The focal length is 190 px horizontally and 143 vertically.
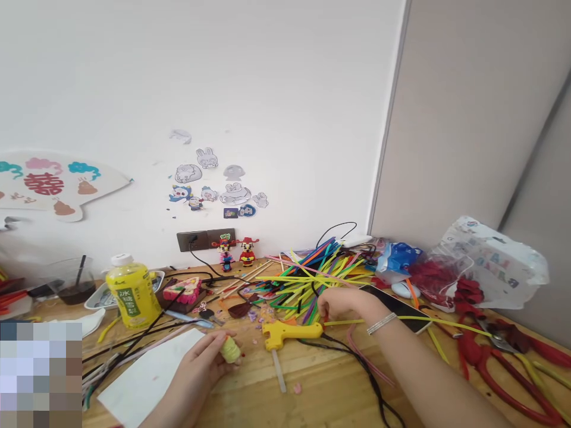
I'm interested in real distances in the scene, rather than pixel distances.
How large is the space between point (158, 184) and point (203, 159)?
152 millimetres

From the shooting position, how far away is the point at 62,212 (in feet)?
1.494

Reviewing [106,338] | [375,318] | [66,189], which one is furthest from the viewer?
[66,189]

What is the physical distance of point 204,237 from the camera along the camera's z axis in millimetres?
586

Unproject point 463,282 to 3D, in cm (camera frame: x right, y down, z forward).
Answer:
(41.1, 21.2, 46.3)

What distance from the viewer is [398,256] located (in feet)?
1.578

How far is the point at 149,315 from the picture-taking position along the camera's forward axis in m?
0.378

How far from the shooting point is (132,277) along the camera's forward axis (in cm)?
33.9

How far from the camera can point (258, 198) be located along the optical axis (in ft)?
1.943

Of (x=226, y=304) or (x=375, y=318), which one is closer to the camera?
(x=375, y=318)

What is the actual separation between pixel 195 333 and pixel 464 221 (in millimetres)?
660

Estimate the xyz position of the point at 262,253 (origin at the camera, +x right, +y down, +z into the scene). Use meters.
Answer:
(-0.087, 0.191, 0.690)

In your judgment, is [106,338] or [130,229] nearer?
[106,338]

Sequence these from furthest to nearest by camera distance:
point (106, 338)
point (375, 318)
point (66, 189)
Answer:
point (66, 189) > point (106, 338) > point (375, 318)

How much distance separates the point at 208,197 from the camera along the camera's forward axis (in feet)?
1.805

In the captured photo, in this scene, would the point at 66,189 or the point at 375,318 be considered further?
the point at 66,189

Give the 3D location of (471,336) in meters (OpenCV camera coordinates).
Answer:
(0.344, 0.301, 0.372)

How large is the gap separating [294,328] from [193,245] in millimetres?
412

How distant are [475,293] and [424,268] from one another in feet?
0.328

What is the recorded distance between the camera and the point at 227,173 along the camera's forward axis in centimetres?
54.1

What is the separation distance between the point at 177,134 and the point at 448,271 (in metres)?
0.764

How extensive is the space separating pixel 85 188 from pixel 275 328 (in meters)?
0.616

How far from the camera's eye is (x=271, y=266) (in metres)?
0.622
